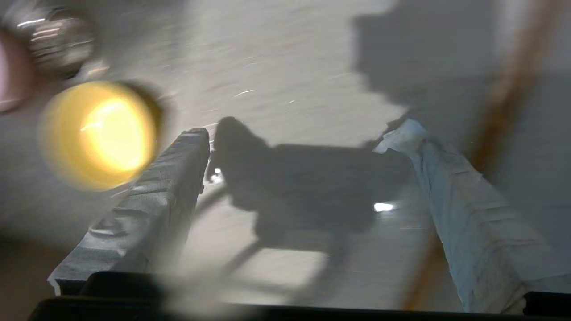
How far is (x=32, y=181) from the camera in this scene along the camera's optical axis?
393 millimetres

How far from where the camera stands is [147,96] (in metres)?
0.36

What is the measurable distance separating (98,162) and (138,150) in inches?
2.15

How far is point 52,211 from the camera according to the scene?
1.275ft

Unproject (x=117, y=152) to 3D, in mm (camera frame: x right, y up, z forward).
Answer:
(-218, 12, 369)

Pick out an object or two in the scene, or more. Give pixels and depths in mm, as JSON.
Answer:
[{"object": "yellow-green bowl", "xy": [99, 133], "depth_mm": 370}]

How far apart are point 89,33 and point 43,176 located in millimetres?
203

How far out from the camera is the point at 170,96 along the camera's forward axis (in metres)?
0.36

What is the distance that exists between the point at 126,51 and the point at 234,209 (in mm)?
248

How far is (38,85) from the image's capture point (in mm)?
387

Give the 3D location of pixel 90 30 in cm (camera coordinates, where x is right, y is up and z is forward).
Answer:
(-25.4, 16.9, 37.0)

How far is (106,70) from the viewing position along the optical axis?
37.1 cm

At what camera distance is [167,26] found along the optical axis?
0.36m

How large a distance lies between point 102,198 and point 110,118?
0.11 metres

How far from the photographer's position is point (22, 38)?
38.0cm
